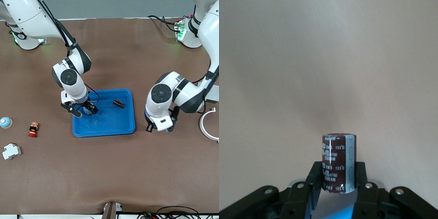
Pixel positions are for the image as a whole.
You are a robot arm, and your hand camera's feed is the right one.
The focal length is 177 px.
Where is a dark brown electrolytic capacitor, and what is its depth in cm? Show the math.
Pixel: (338, 160)
Endpoints: (339, 133), (339, 192)
Apparent span = 192 − 133 = 59 px
Actual span ≈ 4.5 cm
Depth = focal length × actual span ÷ apparent span = 177 × 4.5 ÷ 59 = 13.5 cm
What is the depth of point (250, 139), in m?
0.237
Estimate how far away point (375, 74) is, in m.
0.229
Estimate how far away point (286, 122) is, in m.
0.235
